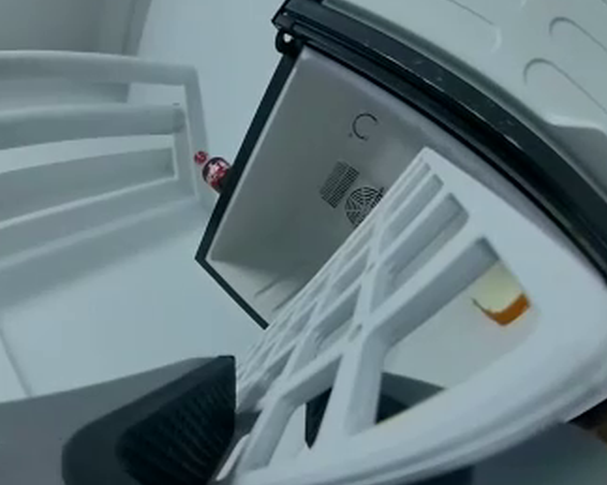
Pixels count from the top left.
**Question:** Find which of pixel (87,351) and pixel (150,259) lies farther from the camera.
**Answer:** Probably pixel (150,259).

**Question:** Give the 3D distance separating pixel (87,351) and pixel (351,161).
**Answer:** Approximately 831 mm.

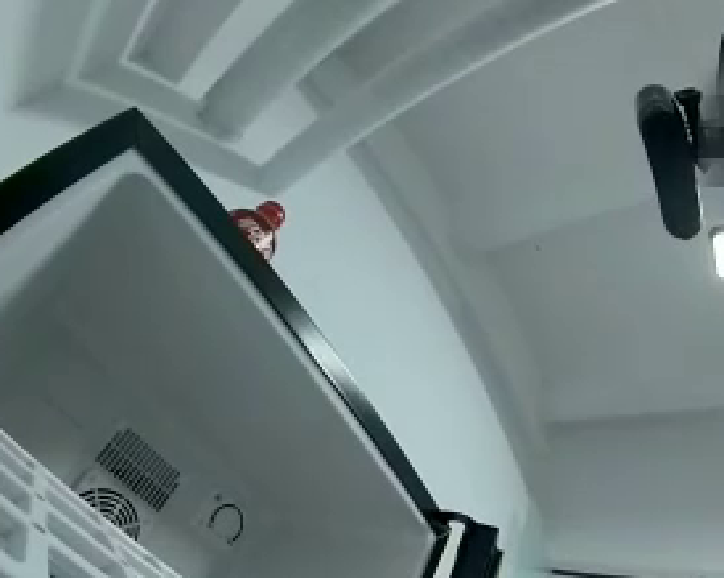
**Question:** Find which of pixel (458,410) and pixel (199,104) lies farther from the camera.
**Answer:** Probably pixel (458,410).

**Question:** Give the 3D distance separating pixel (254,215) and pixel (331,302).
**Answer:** Approximately 792 mm.

